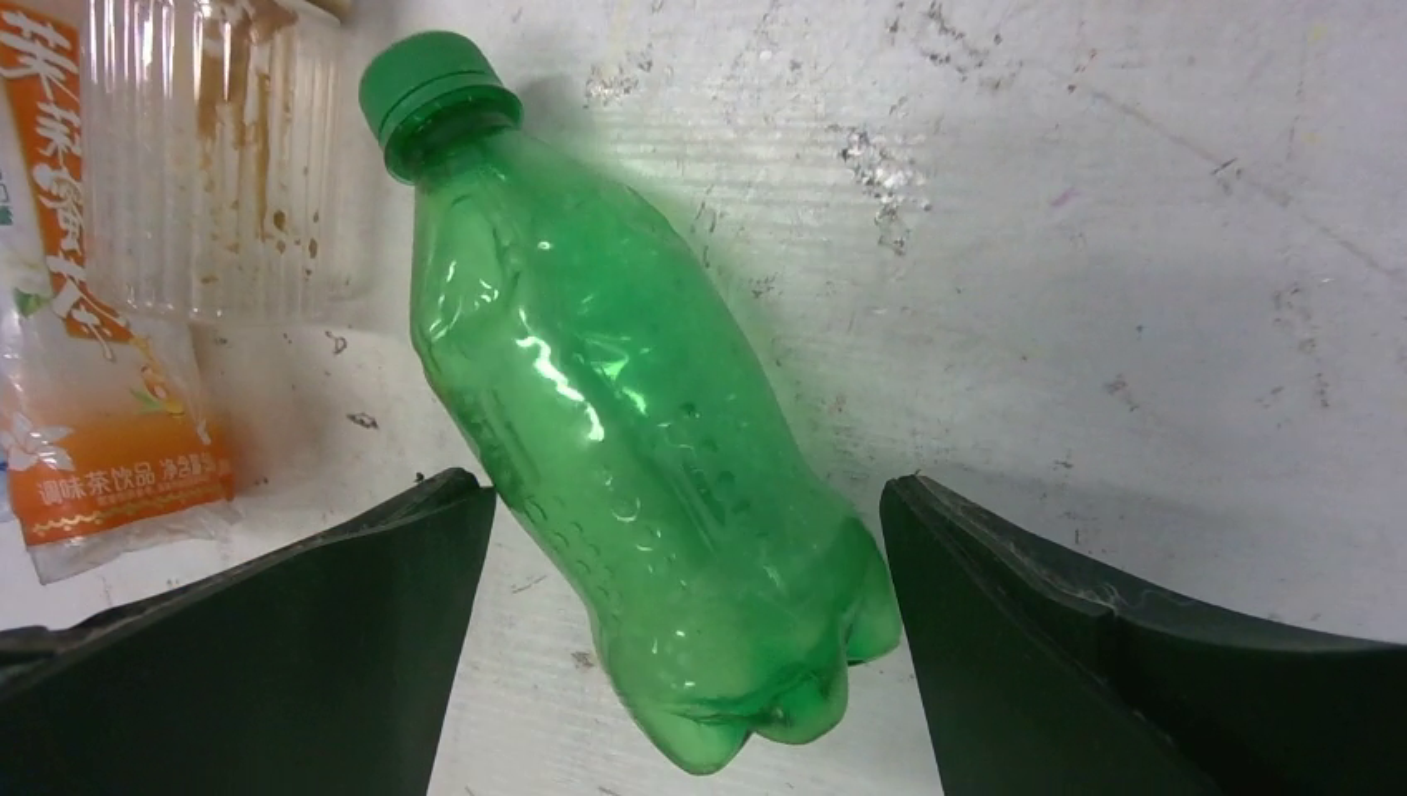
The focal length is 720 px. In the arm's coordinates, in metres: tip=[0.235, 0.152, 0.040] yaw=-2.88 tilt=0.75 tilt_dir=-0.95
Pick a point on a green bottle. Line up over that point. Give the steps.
Green bottle: pixel (593, 372)
Spot straight below the gripper: (684, 485)
Error right in the picture ≈ -0.010 m
Error up in the picture ≈ 0.026 m
Picture right, in the arm's axes = (cos(yaw), sin(yaw)) = (cos(-2.88), sin(-2.88)) = (-0.966, -0.259)
Picture up, in the arm's axes = (-sin(yaw), cos(yaw)) = (0.259, -0.966)
Move = error right × picture right + error up × picture up = -0.010 × (-0.966, -0.259) + 0.026 × (0.259, -0.966) = (0.016, -0.023) m
Target = tip + move = (0.235, 0.152) + (0.016, -0.023) = (0.251, 0.129) m
Distance to move = √(0.016² + (-0.023)²) = 0.028 m
Lined up to begin with (within 0.02 m)? 0.028 ≥ 0.02, so no
